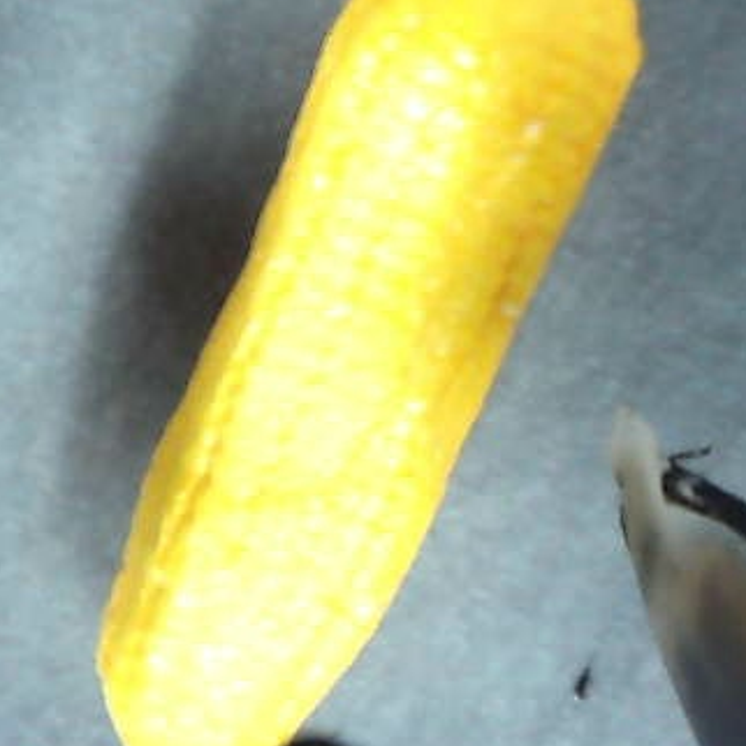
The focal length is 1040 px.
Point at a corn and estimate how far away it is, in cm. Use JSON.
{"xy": [476, 70], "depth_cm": 13.1}
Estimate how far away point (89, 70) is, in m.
0.169
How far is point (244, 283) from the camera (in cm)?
14.7
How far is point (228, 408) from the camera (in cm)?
14.0
